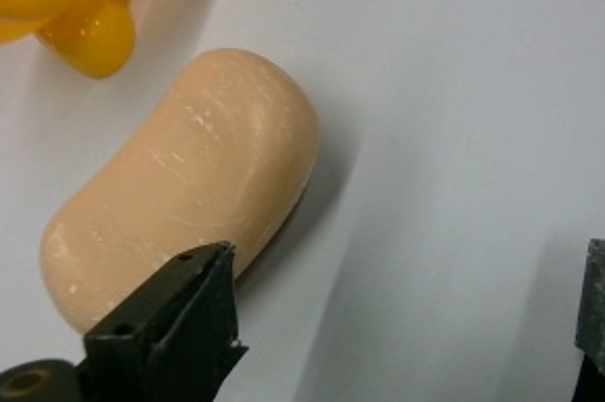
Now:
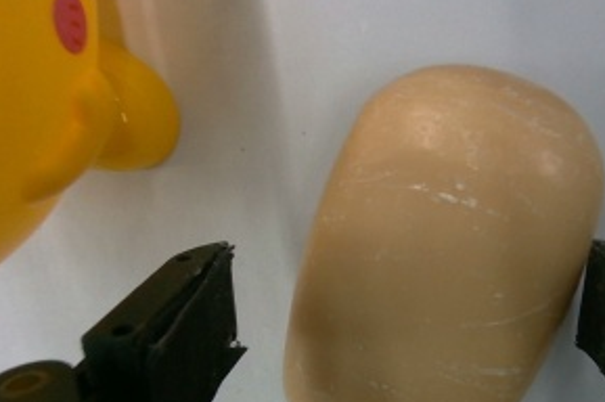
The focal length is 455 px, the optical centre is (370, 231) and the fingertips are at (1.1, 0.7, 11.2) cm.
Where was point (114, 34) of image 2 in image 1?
out of view
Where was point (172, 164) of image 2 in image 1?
[111, 81]
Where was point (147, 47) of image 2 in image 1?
[140, 7]
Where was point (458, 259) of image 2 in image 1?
[190, 167]
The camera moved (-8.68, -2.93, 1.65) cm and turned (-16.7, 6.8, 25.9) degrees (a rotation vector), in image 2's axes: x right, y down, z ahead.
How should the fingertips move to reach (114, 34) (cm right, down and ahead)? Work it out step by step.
Match in image 1: out of view, so can't triangulate
Depth by eye ≈ 11.9 cm
Right of the camera = (x - centre x) · depth / focal length = (114 - 370) · 11.9 / 455 = -6.7 cm
Down from the camera = (y - centre y) · depth / focal length = (34 - 231) · 11.9 / 455 = -5.2 cm
Offset = (right, down, depth) - fingertips = (-6.7, -5.2, 11.9) - (1.1, 0.7, 11.2) = (-7.8, -5.9, 0.7) cm
Would the fingertips close on that exact spot? no
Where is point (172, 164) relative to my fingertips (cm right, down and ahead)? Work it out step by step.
Match in image 1: (111, 81)
Lens distortion: small
With the camera's turn undone = (111, 81) rotated by (16.7, -6.8, -25.9) degrees = (-84, 76)
Shift in x = -84 - 172 = -256 px
Pixels from centre = -84 - 370 = -454 px
Depth = (focal length · move right - pixels from centre · move ahead) / shift = (455 · (-8.68) - (-454) · 1.65) / (-256) = (-3949.4 - (-749.1)) / (-256) = -3200.3 / (-256) = 12.5 cm
Right of the camera = (x - centre x) · depth / focal length = (172 - 370) · 12.5 / 455 = -5.4 cm
Down from the camera = (y - centre y) · depth / focal length = (164 - 231) · 12.5 / 455 = -1.8 cm
Offset = (right, down, depth) - fingertips = (-5.4, -1.8, 12.5) - (1.1, 0.7, 11.2) = (-6.5, -2.5, 1.3) cm
Would the fingertips close on that exact spot? no
